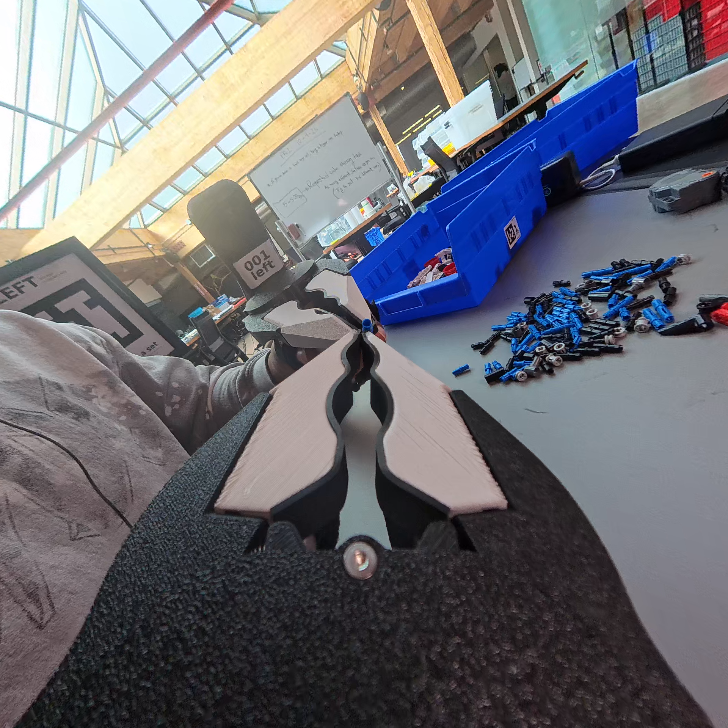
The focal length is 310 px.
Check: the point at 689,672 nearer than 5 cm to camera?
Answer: nope
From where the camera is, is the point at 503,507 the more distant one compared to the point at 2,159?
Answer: nope
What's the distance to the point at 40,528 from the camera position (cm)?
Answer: 19.0 cm
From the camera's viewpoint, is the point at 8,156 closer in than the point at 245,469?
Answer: nope
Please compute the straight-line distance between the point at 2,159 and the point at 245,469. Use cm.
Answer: 671.0 cm
